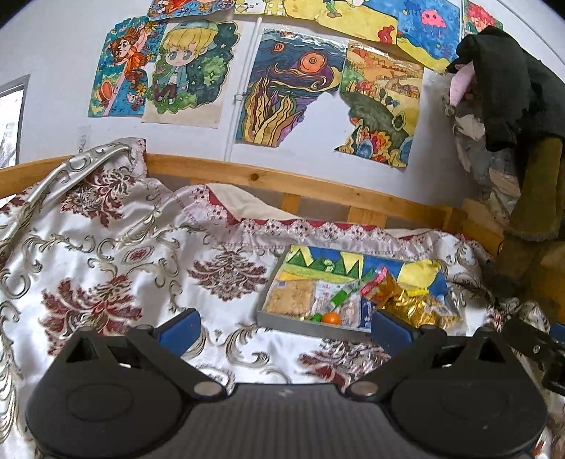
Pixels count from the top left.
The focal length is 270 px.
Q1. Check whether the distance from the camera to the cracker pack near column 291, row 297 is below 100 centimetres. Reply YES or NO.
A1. YES.

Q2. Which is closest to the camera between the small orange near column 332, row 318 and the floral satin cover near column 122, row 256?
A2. The small orange.

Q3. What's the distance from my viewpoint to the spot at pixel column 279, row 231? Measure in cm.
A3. 63.7 centimetres.

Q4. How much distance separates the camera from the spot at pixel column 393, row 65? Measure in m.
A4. 0.659 metres.

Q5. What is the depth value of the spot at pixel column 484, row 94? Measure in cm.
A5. 39.3 centimetres.

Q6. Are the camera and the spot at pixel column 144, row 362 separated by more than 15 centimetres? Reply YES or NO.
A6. NO.

